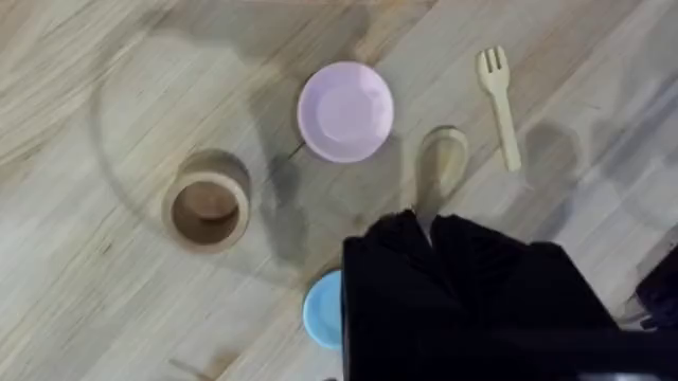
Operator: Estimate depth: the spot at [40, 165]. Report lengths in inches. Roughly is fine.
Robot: about 11 inches
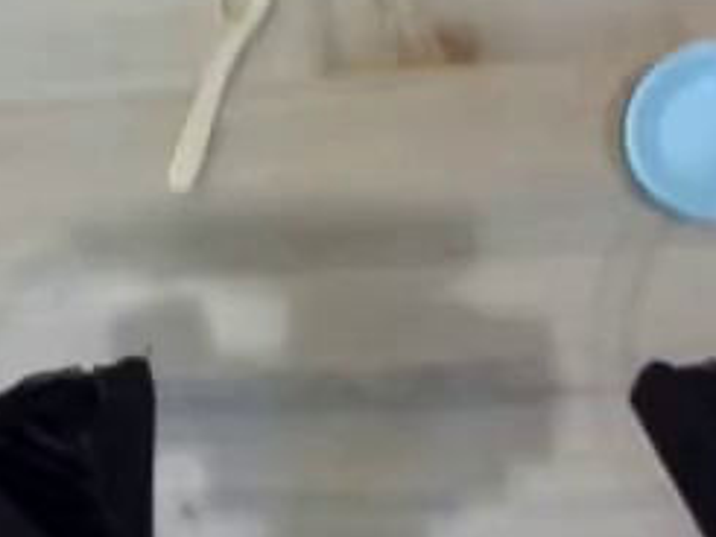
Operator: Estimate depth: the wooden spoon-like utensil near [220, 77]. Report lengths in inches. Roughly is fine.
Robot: about 19 inches
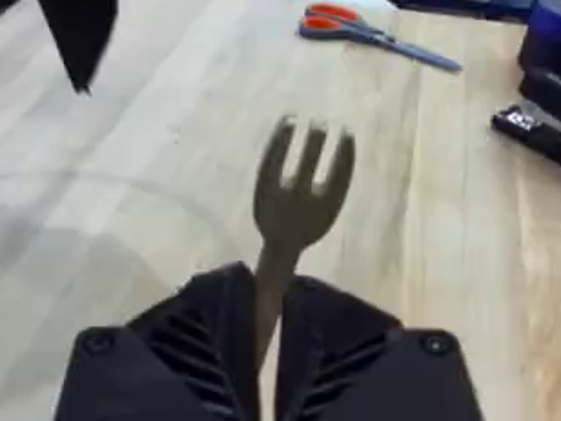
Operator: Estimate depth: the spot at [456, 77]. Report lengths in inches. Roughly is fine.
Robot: about 29 inches
